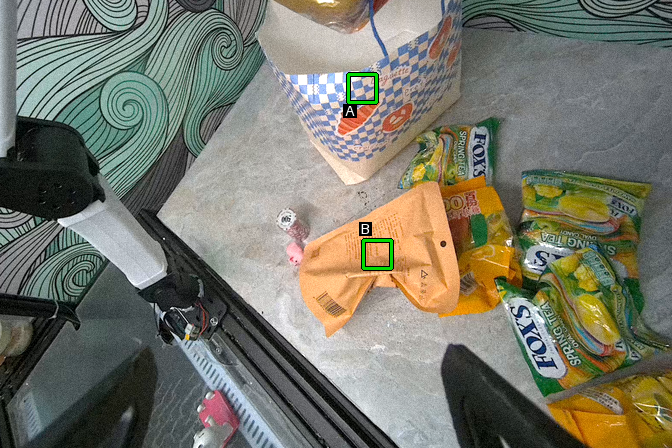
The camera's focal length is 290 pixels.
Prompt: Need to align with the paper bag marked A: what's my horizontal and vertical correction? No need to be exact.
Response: right: 8 cm, then up: 4 cm

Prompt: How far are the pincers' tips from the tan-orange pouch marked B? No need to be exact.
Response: around 36 cm

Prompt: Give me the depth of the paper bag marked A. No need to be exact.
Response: around 35 cm

